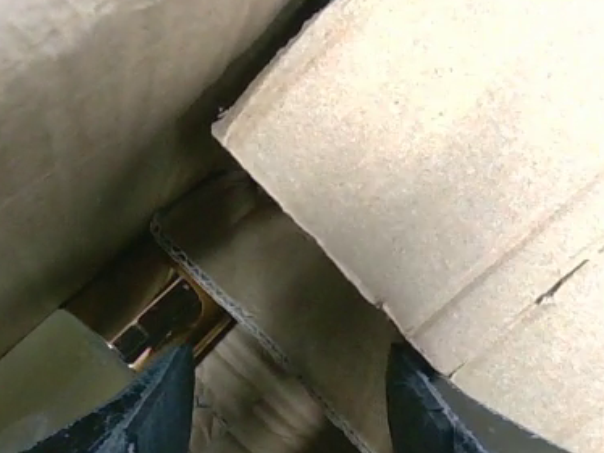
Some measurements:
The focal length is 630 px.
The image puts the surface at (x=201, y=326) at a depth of 205 mm.
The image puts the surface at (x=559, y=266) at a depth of 124 mm.
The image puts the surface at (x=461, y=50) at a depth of 121 mm.
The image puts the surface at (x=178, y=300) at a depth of 203 mm.
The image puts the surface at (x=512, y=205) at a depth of 123 mm.
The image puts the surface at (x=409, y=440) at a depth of 121 mm.
